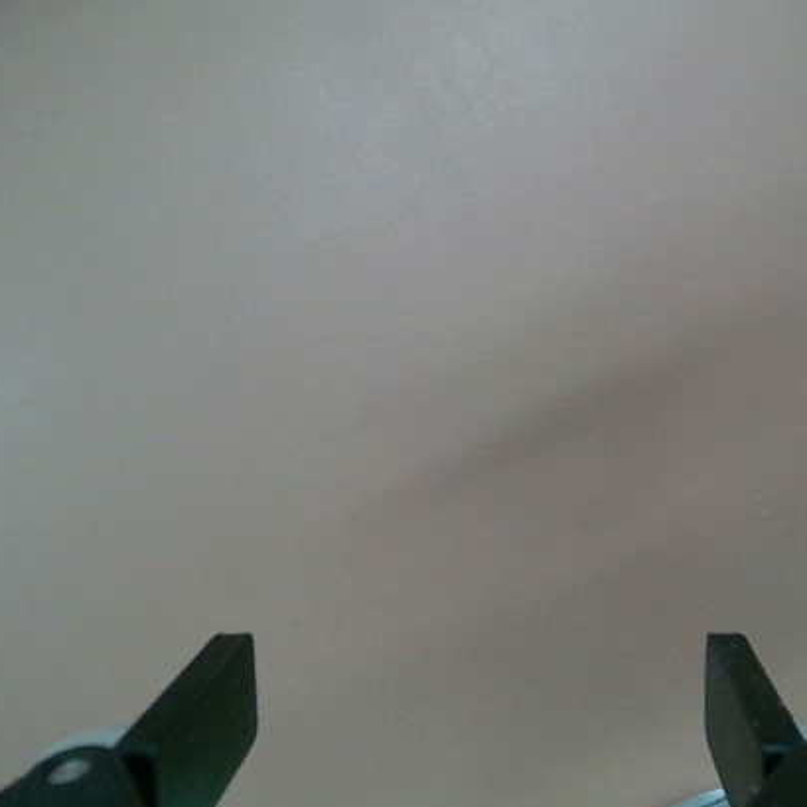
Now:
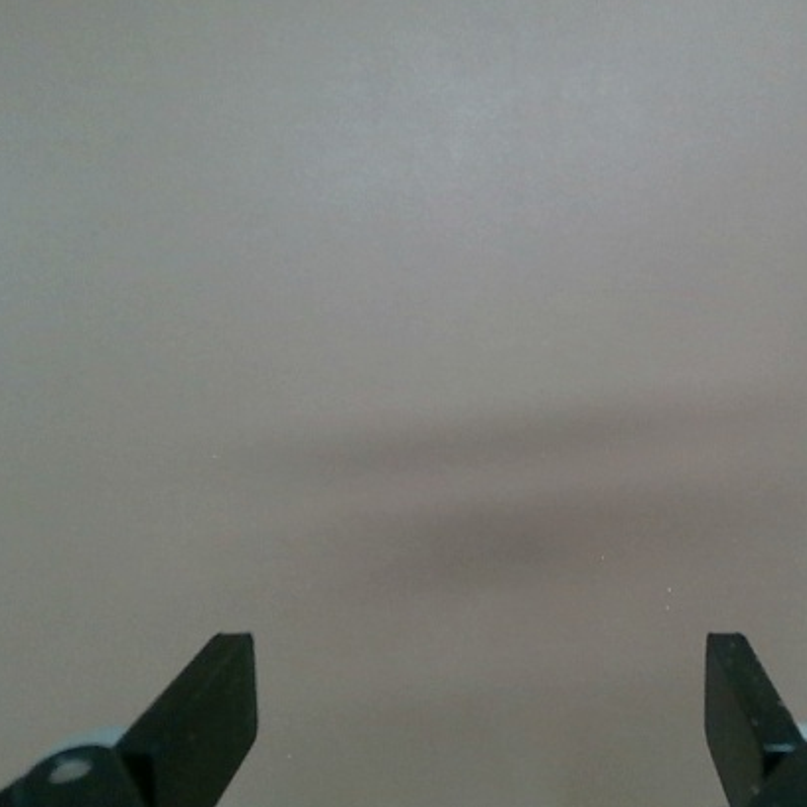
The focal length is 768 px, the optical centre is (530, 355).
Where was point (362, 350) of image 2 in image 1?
[377, 391]
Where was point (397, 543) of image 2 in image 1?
[489, 550]
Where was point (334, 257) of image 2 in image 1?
[313, 317]
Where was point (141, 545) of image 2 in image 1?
[264, 640]
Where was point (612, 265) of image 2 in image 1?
[578, 211]
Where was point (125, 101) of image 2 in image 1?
[61, 256]
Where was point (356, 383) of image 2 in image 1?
[386, 423]
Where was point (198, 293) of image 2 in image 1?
[208, 401]
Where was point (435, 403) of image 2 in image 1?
[466, 411]
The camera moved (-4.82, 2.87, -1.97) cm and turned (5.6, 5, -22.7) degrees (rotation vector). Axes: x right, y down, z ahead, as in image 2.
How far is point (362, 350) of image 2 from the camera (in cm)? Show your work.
Match in image 1: (377, 391)
Lens distortion: small
With the camera's turn undone = (377, 391) rotated by (-5.6, -5, 22.7) degrees = (290, 389)
Parallax in x = 290 − 362 = -72 px
Pixels from centre = 290 − 530 = -240 px
Depth = (focal length × move right − pixels from centre × move ahead) / parallax = (768 × (-4.82) − (-240) × (-1.97)) / (-72) = (-3701.76 − 472.8) / (-72) = -4174.56 / (-72) = 58.0 cm
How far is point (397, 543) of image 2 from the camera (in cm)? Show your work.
Match in image 1: (489, 550)
Lens distortion: small
With the camera's turn undone = (489, 550) rotated by (-5.6, -5, 22.7) degrees = (330, 587)
Parallax in x = 330 − 397 = -67 px
Pixels from centre = 330 − 530 = -200 px
Depth = (focal length × move right − pixels from centre × move ahead) / parallax = (768 × (-4.82) − (-200) × (-1.97)) / (-67) = (-3701.76 − 394) / (-67) = -4095.76 / (-67) = 61.1 cm
